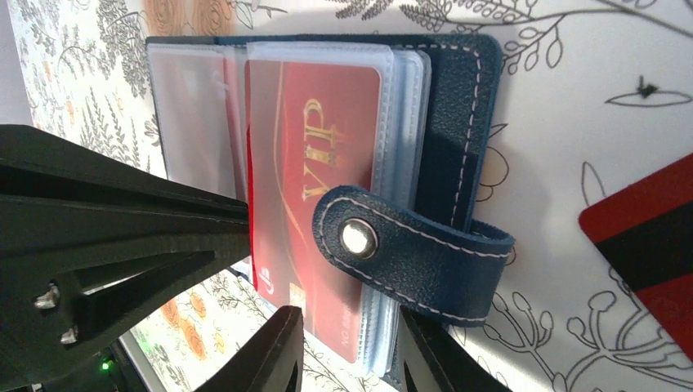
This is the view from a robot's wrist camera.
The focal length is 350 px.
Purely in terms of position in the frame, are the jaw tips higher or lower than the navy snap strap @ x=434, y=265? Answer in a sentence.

The jaw tips are lower in the frame.

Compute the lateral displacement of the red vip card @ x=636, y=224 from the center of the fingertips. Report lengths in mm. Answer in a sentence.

Centering the tool tip on the red vip card @ x=636, y=224 calls for a sideways translation of 52 mm right.

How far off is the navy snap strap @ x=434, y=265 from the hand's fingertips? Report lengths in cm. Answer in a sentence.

The distance from the fingertips to the navy snap strap @ x=434, y=265 is 3.5 cm.

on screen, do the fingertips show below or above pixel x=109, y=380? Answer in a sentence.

The fingertips appear above pixel x=109, y=380 in the picture.

